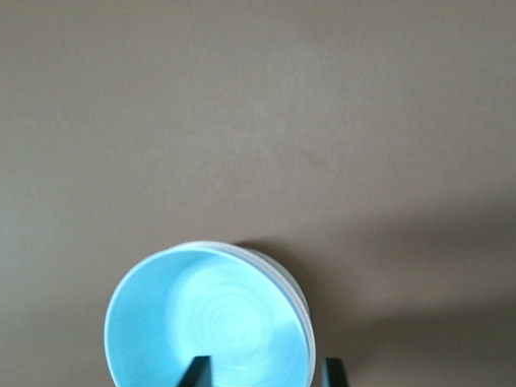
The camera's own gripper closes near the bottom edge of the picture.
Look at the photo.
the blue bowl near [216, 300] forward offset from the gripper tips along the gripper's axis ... 9 cm
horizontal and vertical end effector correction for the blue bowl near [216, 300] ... 4 cm to the left, 1 cm up
